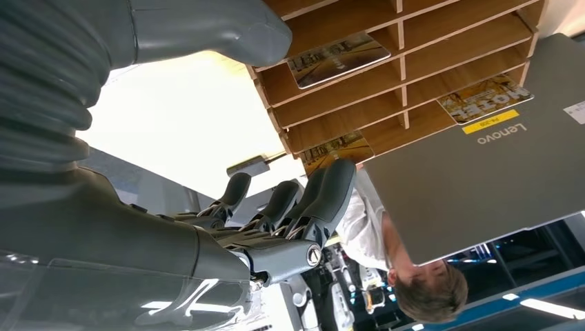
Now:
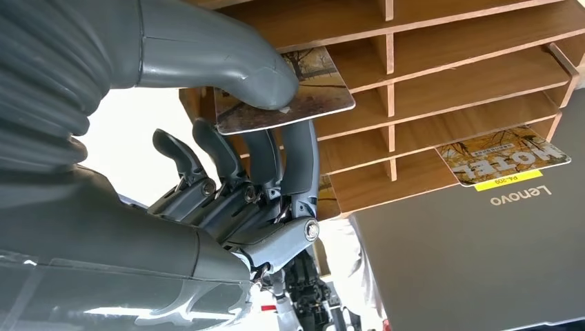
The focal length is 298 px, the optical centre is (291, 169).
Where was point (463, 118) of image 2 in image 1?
[456, 75]
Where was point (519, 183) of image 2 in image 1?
[499, 123]
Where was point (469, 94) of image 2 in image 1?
[460, 56]
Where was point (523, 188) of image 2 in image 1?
[504, 127]
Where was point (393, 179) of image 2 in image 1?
[406, 127]
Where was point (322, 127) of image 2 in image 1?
[354, 95]
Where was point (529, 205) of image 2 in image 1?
[509, 139]
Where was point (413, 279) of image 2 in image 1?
[423, 209]
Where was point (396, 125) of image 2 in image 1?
[407, 86]
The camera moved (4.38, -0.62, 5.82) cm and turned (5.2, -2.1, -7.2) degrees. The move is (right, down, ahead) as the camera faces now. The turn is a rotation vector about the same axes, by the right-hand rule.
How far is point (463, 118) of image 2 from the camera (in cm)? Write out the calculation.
Same point in image 1: (456, 75)
Lens distortion: small
Without the rotation = (456, 75) rotated by (-5.2, 2.1, 7.2) degrees = (476, 124)
Parallax in x = 476 − 463 = 13 px
Pixels from centre = 476 − 291 = 185 px
Depth = (focal length × move right − pixels from centre × move ahead) / parallax = (298 × 4.38 − 185 × 5.82) / 13 = (1305.24 − 1076.7) / 13 = 228.54 / 13 = 17.6 cm
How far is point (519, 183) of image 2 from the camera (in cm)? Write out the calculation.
Same point in image 1: (499, 123)
Lens distortion: small
Without the rotation = (499, 123) rotated by (-5.2, 2.1, 7.2) degrees = (517, 177)
Parallax in y = 177 − 183 = -6 px, too small to triangulate
Estimated depth ≈ 32.0 cm
